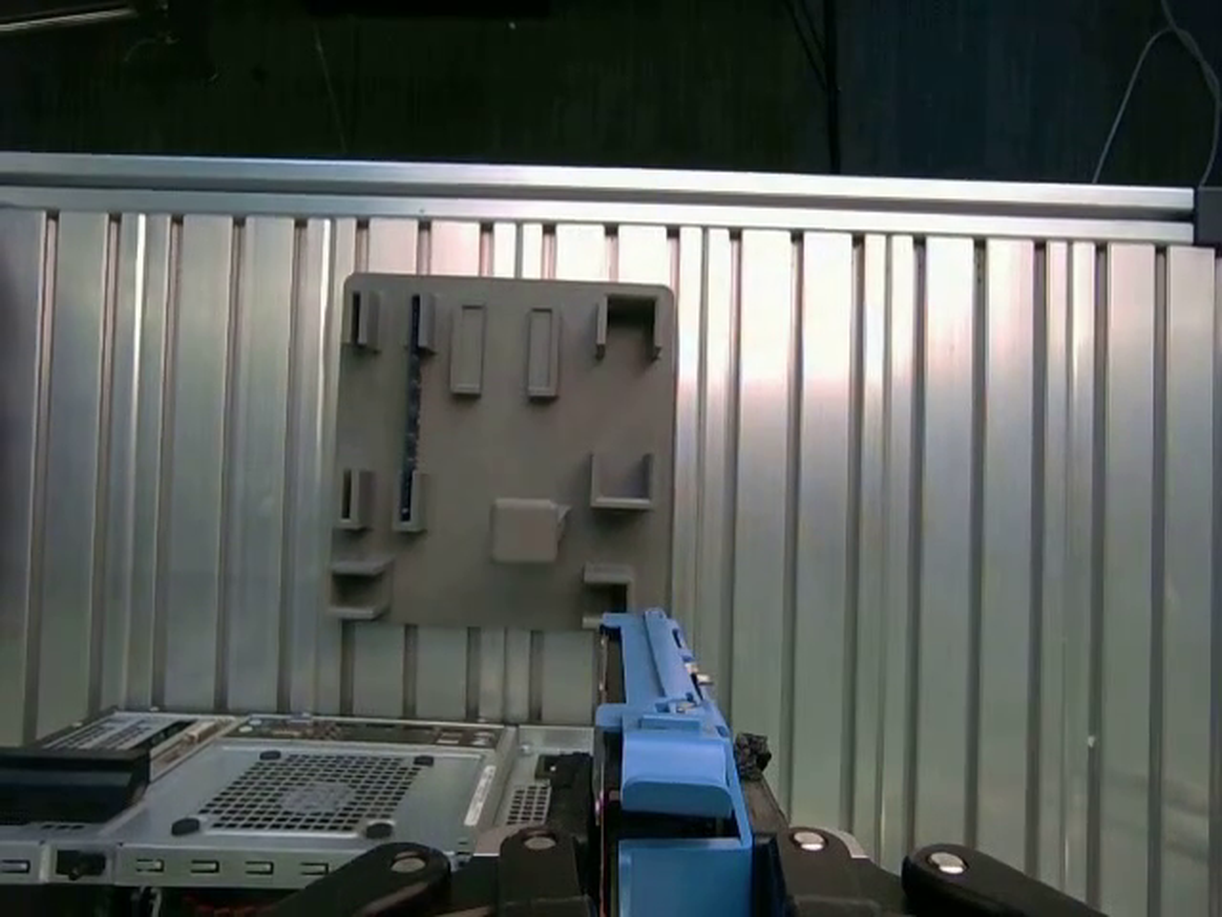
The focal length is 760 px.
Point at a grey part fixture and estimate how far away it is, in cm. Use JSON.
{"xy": [506, 409], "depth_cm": 46.4}
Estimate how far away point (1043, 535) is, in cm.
47.9
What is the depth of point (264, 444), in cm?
47.3
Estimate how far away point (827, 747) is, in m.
0.475
